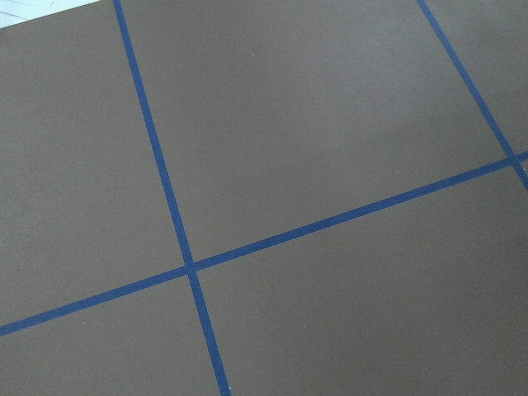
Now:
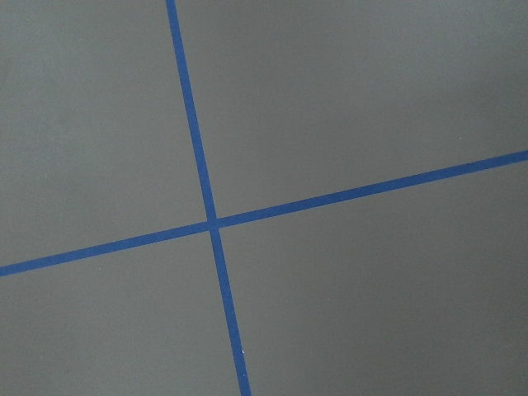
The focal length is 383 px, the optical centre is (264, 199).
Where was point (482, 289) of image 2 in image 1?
[508, 297]
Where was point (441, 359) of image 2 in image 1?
[480, 368]
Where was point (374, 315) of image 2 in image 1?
[409, 328]
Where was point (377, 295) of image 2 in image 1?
[410, 309]
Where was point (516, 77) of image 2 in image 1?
[509, 107]
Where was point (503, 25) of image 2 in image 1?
[490, 66]
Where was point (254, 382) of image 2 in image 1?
out of view
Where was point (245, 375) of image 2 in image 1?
out of view
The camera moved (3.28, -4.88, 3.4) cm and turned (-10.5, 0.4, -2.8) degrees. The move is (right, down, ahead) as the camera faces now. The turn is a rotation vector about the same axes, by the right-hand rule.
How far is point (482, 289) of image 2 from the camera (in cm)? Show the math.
Same point in image 1: (508, 297)
Lens distortion: small
Without the rotation = (508, 297) rotated by (10.5, -0.4, 2.8) degrees = (493, 236)
Disparity in y = 236 - 289 = -53 px
Pixels from centre = 236 - 199 = 37 px
Depth = (focal length * move down - pixels from centre * move ahead) / disparity = (383 * (-4.88) - 37 * 3.4) / (-53) = (-1869.04 - 125.8) / (-53) = -1994.84 / (-53) = 37.6 cm
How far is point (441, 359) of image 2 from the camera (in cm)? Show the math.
Same point in image 1: (480, 368)
Lens distortion: small
Without the rotation = (480, 368) rotated by (10.5, -0.4, 2.8) degrees = (457, 299)
Disparity in y = 299 - 359 = -60 px
Pixels from centre = 299 - 199 = 100 px
Depth = (focal length * move down - pixels from centre * move ahead) / disparity = (383 * (-4.88) - 100 * 3.4) / (-60) = (-1869.04 - 340) / (-60) = -2209.04 / (-60) = 36.8 cm
